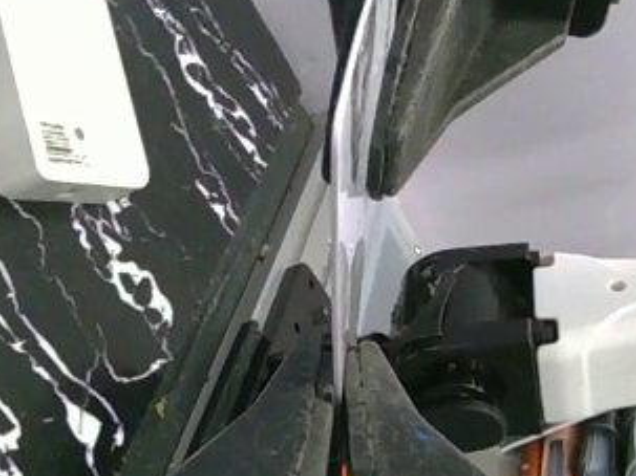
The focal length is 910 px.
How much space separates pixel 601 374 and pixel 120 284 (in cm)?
21.2

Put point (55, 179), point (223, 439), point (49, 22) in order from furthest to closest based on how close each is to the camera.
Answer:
point (49, 22) → point (55, 179) → point (223, 439)

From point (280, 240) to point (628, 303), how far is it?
0.738 feet

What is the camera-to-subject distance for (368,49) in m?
0.129

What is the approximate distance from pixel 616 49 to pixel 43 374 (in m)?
0.452

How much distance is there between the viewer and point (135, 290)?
1.335 feet

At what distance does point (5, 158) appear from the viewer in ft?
1.152

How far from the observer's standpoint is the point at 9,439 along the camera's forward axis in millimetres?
319

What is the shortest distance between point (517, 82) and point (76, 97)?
37.0 cm

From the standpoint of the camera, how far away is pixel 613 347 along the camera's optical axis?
380 mm

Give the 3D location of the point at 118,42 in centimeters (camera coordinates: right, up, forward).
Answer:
(-9.9, 9.7, 45.8)

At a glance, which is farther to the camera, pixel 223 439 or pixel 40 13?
pixel 40 13

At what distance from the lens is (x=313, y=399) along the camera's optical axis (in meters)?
0.111

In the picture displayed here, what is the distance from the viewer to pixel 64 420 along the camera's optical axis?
34.5 centimetres

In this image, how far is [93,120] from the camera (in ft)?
1.250

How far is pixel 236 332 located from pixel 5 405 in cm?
16.4

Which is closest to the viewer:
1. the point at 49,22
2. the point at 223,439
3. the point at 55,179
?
the point at 223,439

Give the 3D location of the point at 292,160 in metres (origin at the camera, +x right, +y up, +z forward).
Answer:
(-0.015, 0.050, 0.596)

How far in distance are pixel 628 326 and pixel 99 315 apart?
0.223m

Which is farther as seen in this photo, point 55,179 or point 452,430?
point 452,430

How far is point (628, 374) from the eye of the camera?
1.263 feet

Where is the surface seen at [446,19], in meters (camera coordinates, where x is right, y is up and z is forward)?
(0.020, 0.034, 0.143)
